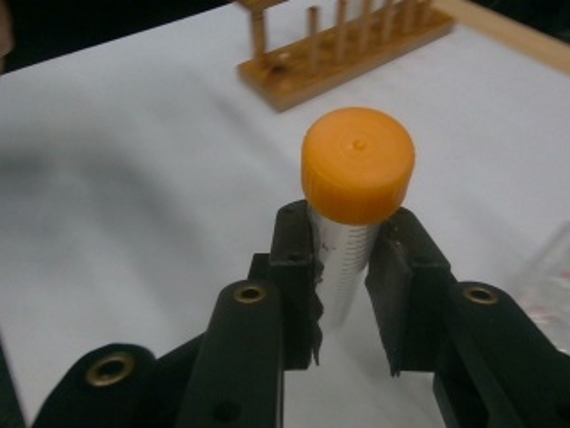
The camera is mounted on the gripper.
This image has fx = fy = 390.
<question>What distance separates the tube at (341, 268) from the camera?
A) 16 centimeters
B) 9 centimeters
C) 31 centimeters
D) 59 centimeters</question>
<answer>B</answer>
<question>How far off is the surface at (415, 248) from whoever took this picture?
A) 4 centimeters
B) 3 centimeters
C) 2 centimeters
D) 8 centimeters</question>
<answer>D</answer>
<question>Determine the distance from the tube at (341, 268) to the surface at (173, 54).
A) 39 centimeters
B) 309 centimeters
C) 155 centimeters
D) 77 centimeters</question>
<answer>A</answer>
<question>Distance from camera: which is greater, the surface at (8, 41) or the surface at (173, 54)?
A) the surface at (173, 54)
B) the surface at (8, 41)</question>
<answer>A</answer>
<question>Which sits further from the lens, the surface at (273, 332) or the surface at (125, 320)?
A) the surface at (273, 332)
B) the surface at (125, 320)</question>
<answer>B</answer>
